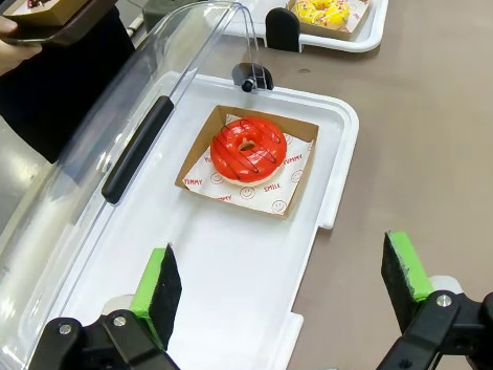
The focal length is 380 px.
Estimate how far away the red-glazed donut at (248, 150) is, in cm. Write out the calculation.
Actual size ~ 9.1 cm
Edges: (210, 150), (286, 150)
Size in pixels = 286 - 210 = 76 px
Distance = focal length * actual size / size in pixels = 380 * 9.1 / 76 = 45.5 cm
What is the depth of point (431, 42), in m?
0.596
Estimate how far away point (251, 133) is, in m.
0.464
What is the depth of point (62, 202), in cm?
26.8
